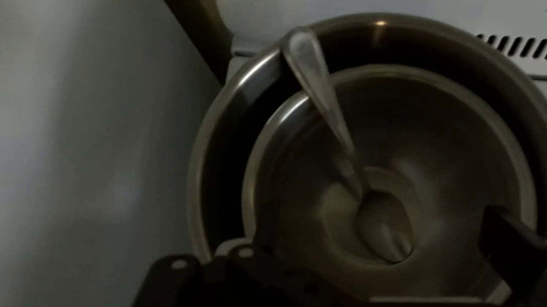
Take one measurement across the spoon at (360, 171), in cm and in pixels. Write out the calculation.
True size ~ 18.8 cm
Edge pixels: (300, 27), (399, 261)
Apparent size = sqrt((399 - 300)**2 + (261 - 27)**2) = 254 px
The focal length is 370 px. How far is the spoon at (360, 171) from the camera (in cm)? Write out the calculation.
Distance = focal length * true size / apparent size = 370 * 18.8 / 254 = 27.4 cm
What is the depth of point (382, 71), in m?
0.247
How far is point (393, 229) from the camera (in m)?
0.293
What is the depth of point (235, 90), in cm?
23.7
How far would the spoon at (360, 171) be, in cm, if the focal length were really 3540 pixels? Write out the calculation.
Distance = focal length * true size / apparent size = 3540 * 18.8 / 254 = 262.0 cm
